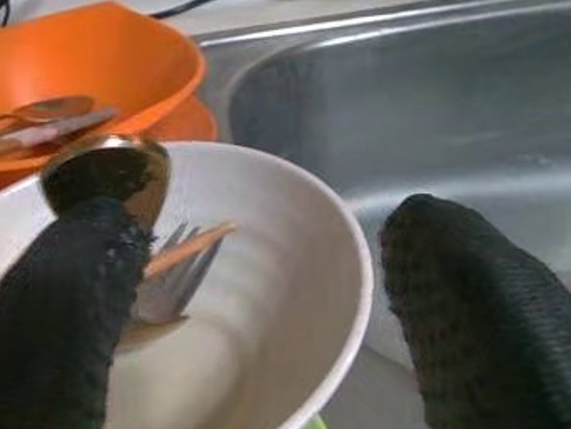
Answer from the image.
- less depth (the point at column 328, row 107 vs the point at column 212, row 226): the point at column 212, row 226
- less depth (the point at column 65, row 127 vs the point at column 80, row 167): the point at column 80, row 167
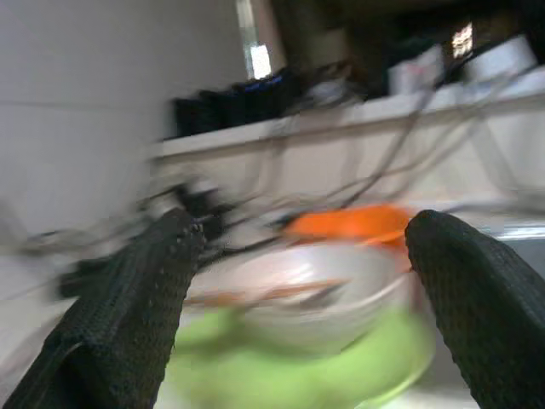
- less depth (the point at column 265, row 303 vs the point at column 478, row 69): the point at column 265, row 303
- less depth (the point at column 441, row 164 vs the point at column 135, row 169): the point at column 441, row 164
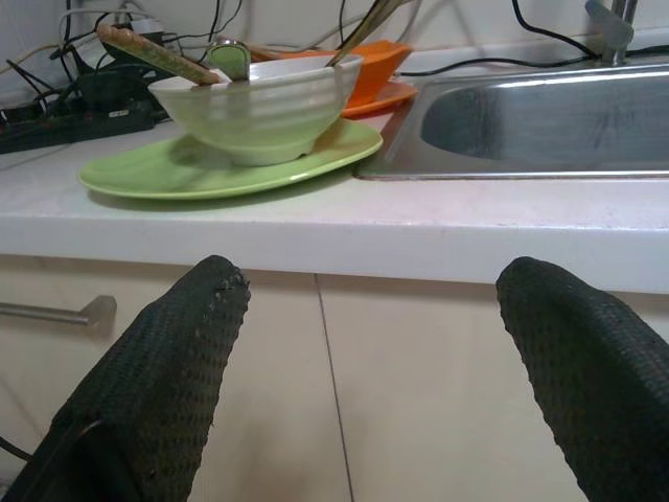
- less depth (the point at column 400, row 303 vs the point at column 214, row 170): the point at column 400, row 303
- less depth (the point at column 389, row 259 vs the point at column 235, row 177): the point at column 389, row 259
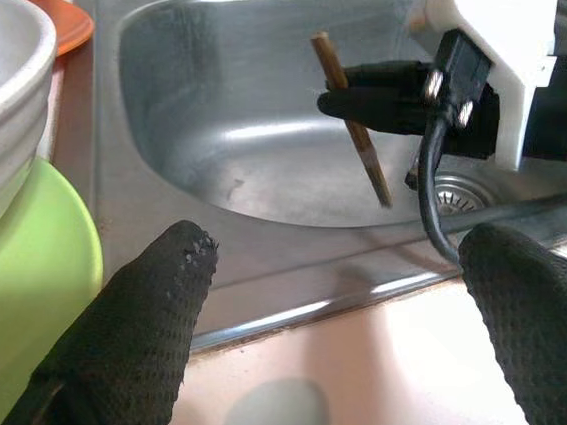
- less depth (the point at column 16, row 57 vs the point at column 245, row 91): the point at column 16, row 57
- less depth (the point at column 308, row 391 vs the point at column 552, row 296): the point at column 552, row 296
